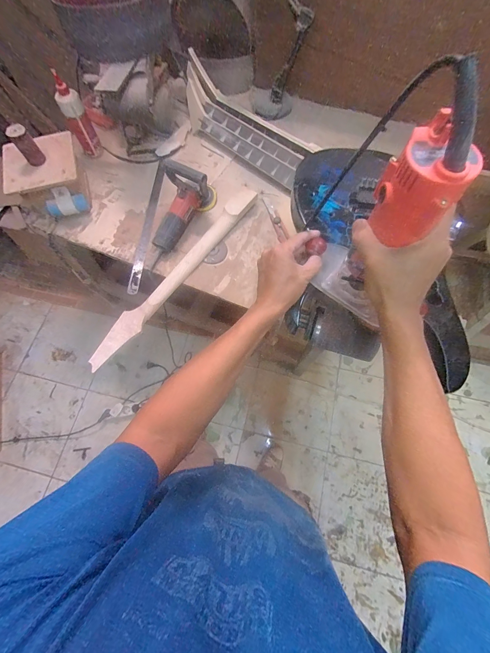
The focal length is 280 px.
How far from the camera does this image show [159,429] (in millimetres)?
330

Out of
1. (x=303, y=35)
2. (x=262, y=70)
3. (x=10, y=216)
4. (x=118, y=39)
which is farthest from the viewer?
(x=10, y=216)

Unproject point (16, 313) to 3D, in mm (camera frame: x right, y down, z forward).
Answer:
(-1203, -68, 1499)

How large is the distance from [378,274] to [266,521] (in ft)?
1.123

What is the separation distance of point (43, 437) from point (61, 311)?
643mm

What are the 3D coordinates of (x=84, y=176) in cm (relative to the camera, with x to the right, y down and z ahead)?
(-52.1, -48.8, 92.4)

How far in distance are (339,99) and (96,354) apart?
117.1 centimetres

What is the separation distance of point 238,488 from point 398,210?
43.7 centimetres

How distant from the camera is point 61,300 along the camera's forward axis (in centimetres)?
159.7

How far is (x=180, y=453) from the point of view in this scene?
34.8cm

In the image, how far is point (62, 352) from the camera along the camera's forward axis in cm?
146.9

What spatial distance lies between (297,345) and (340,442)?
480 mm

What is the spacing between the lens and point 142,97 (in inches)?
29.02

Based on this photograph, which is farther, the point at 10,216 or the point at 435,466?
the point at 10,216

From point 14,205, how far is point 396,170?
1.627 meters

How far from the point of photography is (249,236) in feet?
2.872

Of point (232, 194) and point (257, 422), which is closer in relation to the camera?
point (232, 194)

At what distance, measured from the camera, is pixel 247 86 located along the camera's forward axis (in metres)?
1.118

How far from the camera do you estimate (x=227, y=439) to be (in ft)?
4.368

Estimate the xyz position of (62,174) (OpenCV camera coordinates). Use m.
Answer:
(-0.514, -0.428, 0.802)

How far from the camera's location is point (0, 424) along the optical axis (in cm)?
133.0

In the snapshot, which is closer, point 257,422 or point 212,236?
point 212,236

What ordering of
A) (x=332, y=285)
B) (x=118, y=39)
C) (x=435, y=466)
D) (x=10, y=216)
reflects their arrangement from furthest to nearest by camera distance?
1. (x=10, y=216)
2. (x=118, y=39)
3. (x=332, y=285)
4. (x=435, y=466)
